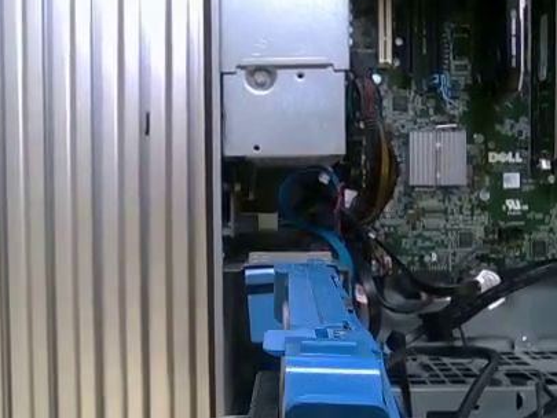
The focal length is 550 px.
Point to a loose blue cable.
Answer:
[334, 242]

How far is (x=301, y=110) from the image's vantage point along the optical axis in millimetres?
279

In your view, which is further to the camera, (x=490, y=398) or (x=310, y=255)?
(x=490, y=398)

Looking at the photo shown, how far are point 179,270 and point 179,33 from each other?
0.632ft

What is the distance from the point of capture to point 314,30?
0.277m

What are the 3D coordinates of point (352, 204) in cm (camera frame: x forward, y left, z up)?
(37.1, -5.0, 0.3)

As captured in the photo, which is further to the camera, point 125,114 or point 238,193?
point 125,114

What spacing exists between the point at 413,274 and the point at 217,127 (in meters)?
0.221

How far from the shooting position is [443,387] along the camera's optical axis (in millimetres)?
351

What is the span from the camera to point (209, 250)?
27.8cm

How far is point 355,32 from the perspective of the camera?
0.414 meters

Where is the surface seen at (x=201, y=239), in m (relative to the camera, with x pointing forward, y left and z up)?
(0.445, 0.063, -0.026)

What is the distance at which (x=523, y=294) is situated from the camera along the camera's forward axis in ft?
1.432

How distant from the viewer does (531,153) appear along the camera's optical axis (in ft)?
1.376

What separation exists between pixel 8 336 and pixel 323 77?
0.349m

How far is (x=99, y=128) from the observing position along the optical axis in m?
0.445

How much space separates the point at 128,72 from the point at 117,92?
0.019m

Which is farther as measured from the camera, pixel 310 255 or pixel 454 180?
pixel 454 180
